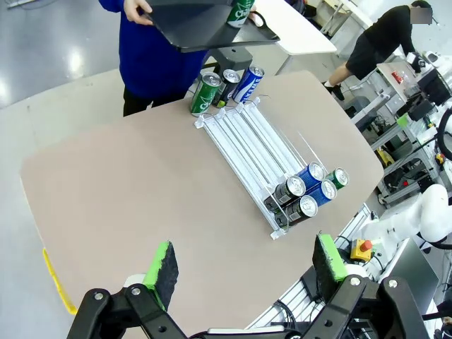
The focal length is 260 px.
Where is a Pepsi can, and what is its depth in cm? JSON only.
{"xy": [313, 173], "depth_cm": 58.9}
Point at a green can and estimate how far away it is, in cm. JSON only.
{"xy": [340, 176], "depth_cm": 62.3}
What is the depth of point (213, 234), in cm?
58.0
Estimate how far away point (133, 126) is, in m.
0.616
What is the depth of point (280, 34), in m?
1.170
